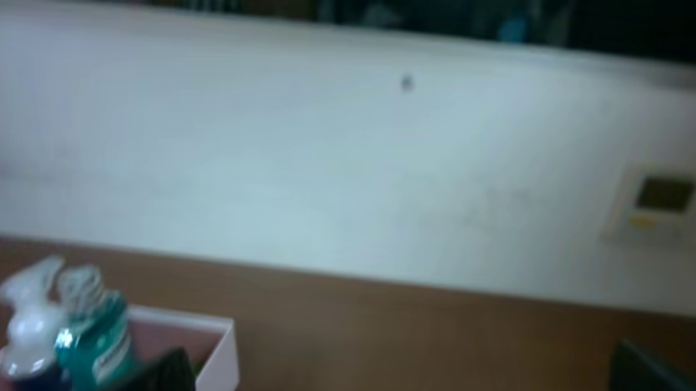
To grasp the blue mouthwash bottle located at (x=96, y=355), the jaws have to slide left.
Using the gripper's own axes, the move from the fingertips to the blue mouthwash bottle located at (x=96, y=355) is 10.8 inches to the left, 7.8 inches down and 8.5 inches forward.
